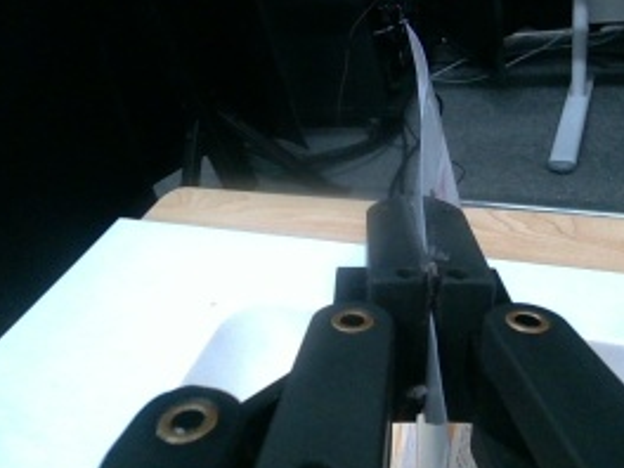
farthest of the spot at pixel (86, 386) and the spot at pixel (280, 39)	The spot at pixel (280, 39).
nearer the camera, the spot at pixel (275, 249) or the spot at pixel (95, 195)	The spot at pixel (275, 249).
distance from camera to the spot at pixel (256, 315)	28cm.
